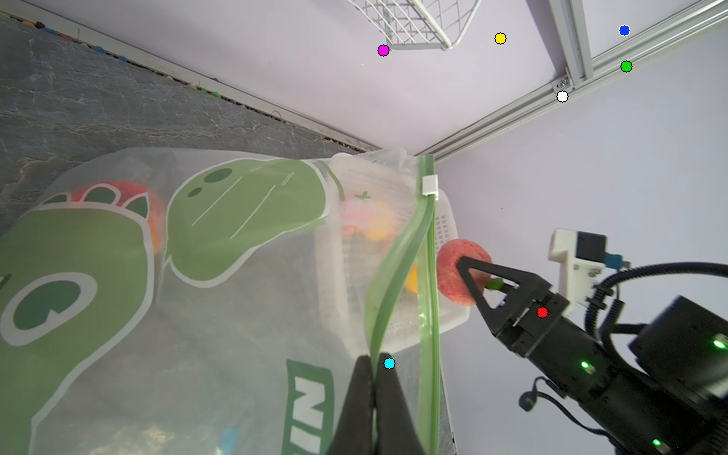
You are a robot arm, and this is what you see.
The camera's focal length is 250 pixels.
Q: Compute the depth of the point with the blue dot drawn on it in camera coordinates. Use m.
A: It's 0.411 m away.
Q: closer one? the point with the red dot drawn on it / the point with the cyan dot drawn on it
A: That's the point with the cyan dot drawn on it.
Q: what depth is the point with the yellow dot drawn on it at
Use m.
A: 0.397 m, roughly.
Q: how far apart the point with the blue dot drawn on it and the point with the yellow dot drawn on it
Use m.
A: Roughly 0.210 m in a straight line.
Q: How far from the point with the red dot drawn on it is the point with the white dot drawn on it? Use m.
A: Best guess: 0.475 m.
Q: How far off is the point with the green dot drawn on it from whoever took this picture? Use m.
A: 0.444 m.
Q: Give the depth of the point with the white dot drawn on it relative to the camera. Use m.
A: 0.500 m or so.
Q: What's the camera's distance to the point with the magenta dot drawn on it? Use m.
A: It's about 0.389 m away.
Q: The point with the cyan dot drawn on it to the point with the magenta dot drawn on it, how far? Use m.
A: 0.421 m or so.
